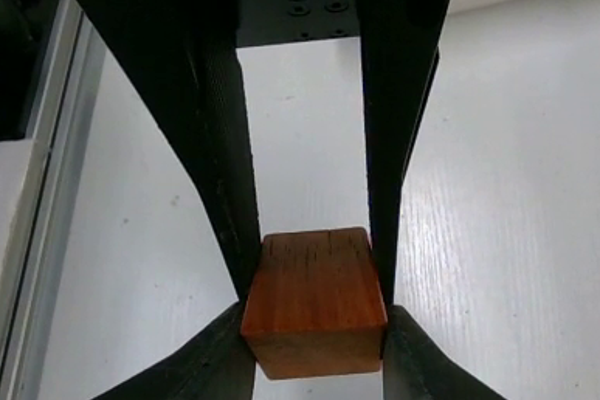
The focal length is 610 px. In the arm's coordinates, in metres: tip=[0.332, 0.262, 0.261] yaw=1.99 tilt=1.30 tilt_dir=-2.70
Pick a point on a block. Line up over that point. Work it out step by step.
Block: at (317, 315)
Spot straight below the gripper: (318, 318)
Error right in the picture ≈ 0.002 m
Error up in the picture ≈ -0.004 m
Picture right, in the arm's axes = (cos(yaw), sin(yaw)) = (cos(1.99), sin(1.99)) = (-0.407, 0.913)
Picture up, in the arm's axes = (-sin(yaw), cos(yaw)) = (-0.913, -0.407)
Move = error right · picture right + error up · picture up = 0.002 · (-0.407, 0.913) + (-0.004) · (-0.913, -0.407) = (0.003, 0.003) m
New position = tip + move = (0.332, 0.262) + (0.003, 0.003) = (0.335, 0.265) m
Distance to move = √(0.003² + 0.003²) = 0.004 m
Lined up to begin with (within 0.02 m)? 0.004 < 0.02, so yes
